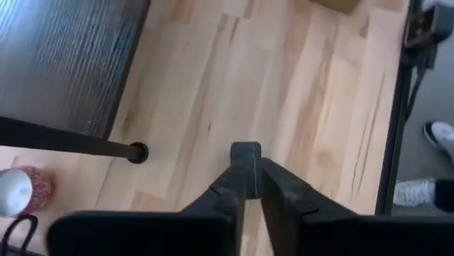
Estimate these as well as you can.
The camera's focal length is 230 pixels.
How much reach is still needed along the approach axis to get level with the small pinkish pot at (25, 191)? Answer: ~0.132 m.
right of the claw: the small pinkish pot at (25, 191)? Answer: No.
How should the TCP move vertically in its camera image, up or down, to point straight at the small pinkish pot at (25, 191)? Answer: Down.
